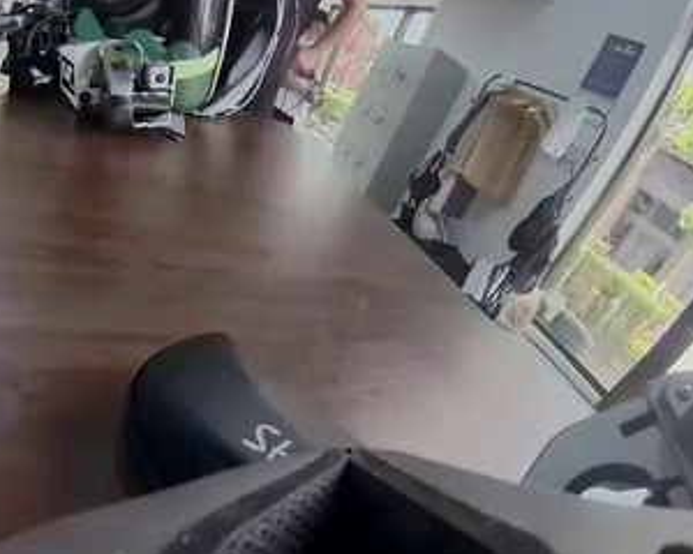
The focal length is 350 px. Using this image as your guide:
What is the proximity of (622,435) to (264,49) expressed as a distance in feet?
2.642

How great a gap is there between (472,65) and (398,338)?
3287 mm

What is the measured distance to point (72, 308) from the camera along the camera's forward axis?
0.171 m

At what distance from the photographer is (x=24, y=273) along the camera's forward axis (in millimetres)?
169

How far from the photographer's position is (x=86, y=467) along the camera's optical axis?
114 mm

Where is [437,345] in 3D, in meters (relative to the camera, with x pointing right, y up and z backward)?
(0.087, -0.065, -0.323)

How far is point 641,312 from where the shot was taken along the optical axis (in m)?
2.029

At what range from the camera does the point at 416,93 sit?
8.874 feet

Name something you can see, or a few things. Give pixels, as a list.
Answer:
- case (199,405)

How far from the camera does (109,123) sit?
1.192 ft

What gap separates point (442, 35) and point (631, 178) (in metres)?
2.238

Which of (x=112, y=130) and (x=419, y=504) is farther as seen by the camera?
(x=112, y=130)

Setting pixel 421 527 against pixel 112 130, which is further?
pixel 112 130

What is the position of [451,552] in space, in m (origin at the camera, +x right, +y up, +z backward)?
(0.023, -0.061, -0.064)

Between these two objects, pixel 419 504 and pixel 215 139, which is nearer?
pixel 419 504

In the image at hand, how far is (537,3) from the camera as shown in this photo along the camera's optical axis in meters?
2.214

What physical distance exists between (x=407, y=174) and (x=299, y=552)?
3270 mm

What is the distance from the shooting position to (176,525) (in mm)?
60
